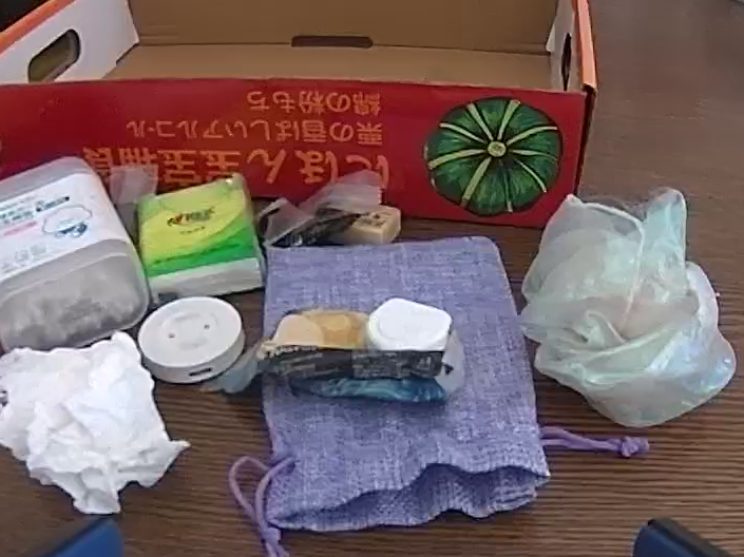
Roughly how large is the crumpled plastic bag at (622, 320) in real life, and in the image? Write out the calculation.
Real span ~ 8.0 cm
Edge pixels: (582, 200), (657, 425)
Span in pixels = sqrt((657 - 582)**2 + (425 - 200)**2) = 237 px
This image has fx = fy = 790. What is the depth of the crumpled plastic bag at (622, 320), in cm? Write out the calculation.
Distance from the camera = focal length * real span / span in pixels = 790 * 8.0 / 237 = 26.7 cm
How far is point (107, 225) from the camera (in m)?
0.291
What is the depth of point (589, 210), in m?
0.253
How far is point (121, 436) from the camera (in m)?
0.235
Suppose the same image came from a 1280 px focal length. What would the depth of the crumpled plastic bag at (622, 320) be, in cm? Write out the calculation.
Distance from the camera = focal length * real span / span in pixels = 1280 * 8.0 / 237 = 43.2 cm
